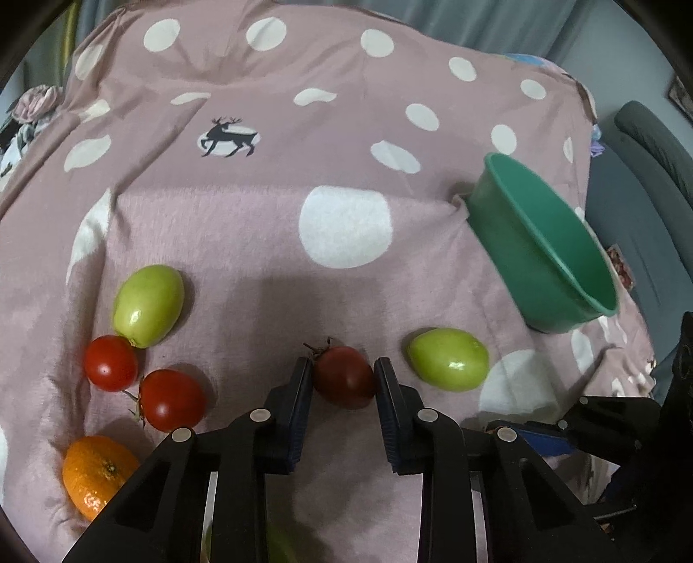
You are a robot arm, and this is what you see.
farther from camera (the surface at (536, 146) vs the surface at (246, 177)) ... The surface at (536, 146)
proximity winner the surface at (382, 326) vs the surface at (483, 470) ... The surface at (483, 470)
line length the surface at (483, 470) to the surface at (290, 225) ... 16.2 centimetres
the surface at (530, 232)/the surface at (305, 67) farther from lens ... The surface at (305, 67)
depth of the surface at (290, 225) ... 16.4 centimetres
